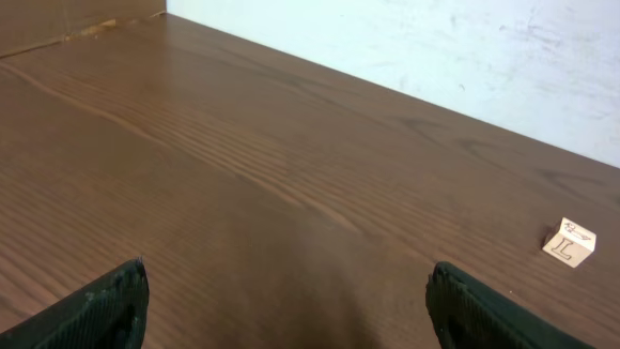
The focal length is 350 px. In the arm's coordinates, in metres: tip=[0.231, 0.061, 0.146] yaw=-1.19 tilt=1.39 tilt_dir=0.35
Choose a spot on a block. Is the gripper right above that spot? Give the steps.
Block: at (570, 241)
Going straight down, the gripper lands: below the image
Offset right in the image ~ 0.295 m
Offset up in the image ~ 0.160 m
Image right, in the arm's axes = (cos(yaw), sin(yaw)) = (cos(-1.19), sin(-1.19)) = (0.372, -0.928)
Image up, in the arm's axes = (-sin(yaw), cos(yaw)) = (0.928, 0.372)
Move = offset right * image right + offset up * image up = 0.295 * (0.372, -0.928) + 0.160 * (0.928, 0.372) = (0.258, -0.214) m
New position = tip + move = (0.231, 0.061) + (0.258, -0.214) = (0.489, -0.153) m
Length of the move = sqrt(0.258**2 + (-0.214)**2) = 0.335 m
Lined up (within 0.02 m)? 0.335 >= 0.02, so no
